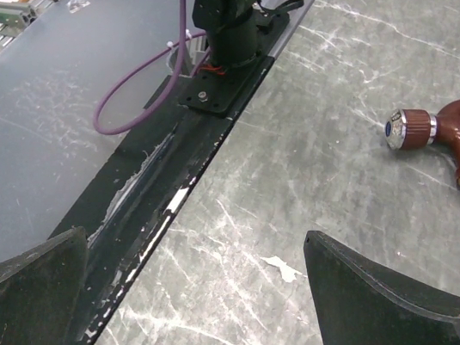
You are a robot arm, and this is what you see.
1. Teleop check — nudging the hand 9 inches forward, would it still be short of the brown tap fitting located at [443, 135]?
No.
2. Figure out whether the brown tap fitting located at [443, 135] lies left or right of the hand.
Right.
